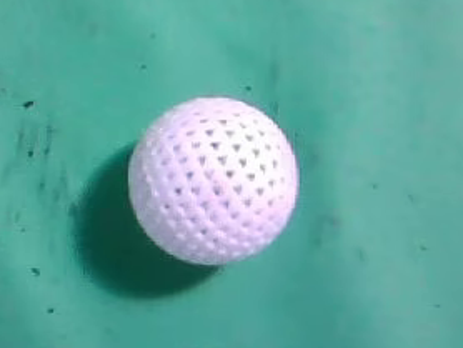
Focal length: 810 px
The estimated depth of the ball at (214, 182) from the camera is 182 mm.
